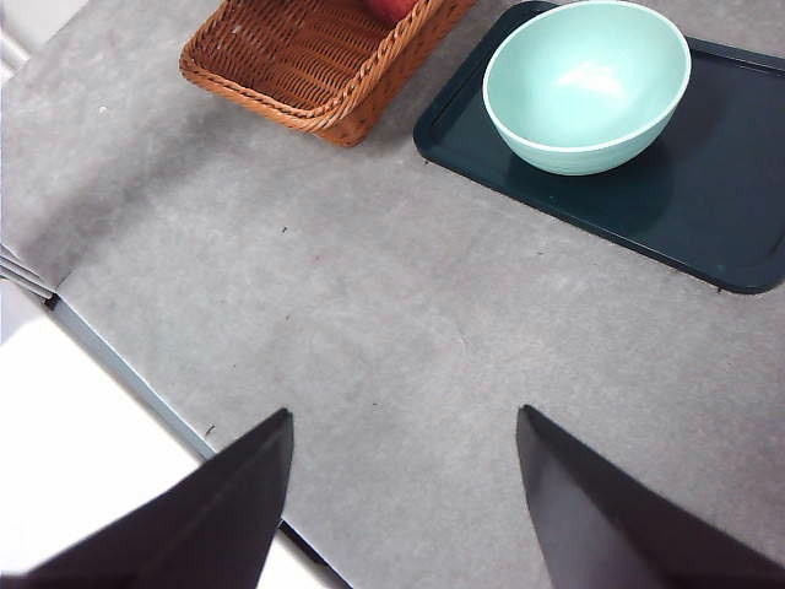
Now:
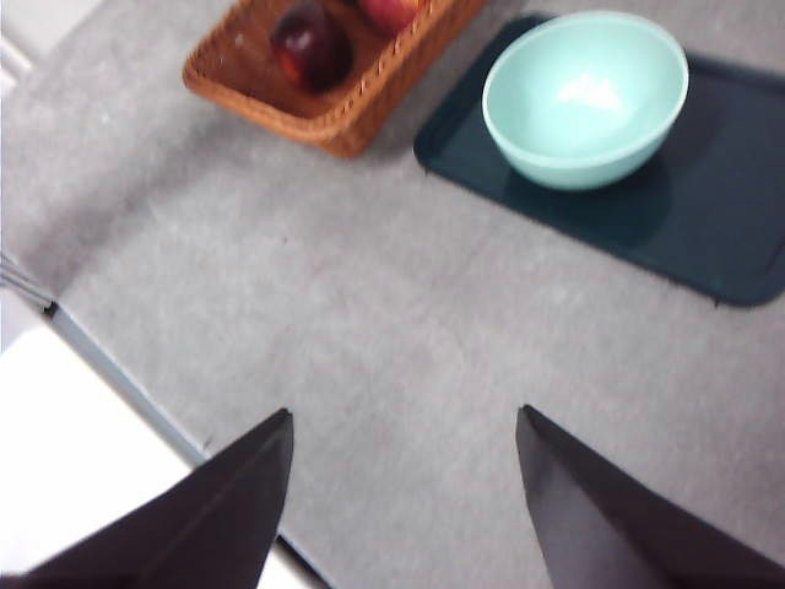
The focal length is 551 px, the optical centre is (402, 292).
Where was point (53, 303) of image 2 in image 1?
[53, 294]
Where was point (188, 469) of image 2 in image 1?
[189, 459]
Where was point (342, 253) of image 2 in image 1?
[343, 242]
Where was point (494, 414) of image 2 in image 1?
[496, 400]
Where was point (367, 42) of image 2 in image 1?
[366, 30]
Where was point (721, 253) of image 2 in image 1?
[723, 238]
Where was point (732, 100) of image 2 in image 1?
[734, 85]
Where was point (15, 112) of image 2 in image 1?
[12, 103]
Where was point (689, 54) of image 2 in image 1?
[691, 40]
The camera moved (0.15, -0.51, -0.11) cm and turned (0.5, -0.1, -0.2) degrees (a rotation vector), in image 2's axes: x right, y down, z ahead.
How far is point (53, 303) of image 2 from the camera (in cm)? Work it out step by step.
Same point in image 1: (53, 294)
Lens distortion: small
Corrected for the turn = (53, 294) rotated by (-0.5, 0.1, 0.2) degrees = (54, 298)
Shift in y = 298 - 303 = -5 px, too small to triangulate
Depth by eye ≈ 48.7 cm
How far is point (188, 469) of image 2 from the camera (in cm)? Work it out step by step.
Same point in image 1: (189, 459)
Lens distortion: small
Corrected for the turn = (189, 459) rotated by (-0.5, 0.1, 0.2) degrees = (189, 463)
Shift in y = 463 - 469 = -6 px, too small to triangulate
Depth by eye ≈ 37.1 cm
